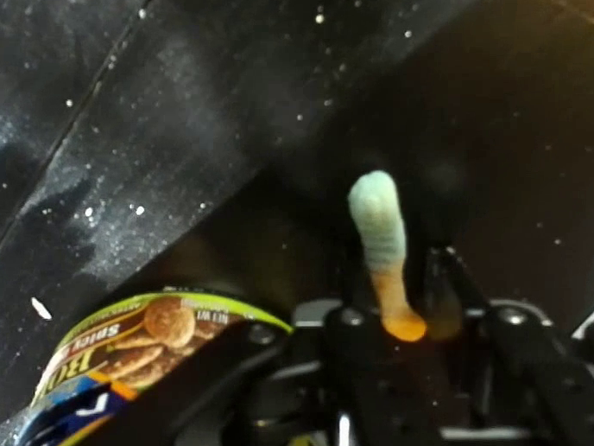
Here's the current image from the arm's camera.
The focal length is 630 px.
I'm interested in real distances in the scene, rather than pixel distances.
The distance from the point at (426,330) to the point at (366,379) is 0.083m.
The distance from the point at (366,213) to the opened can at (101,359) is 0.071m.
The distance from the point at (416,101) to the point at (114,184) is 0.075m.
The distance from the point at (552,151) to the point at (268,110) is 0.070m.
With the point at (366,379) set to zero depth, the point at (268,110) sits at 0.047m.
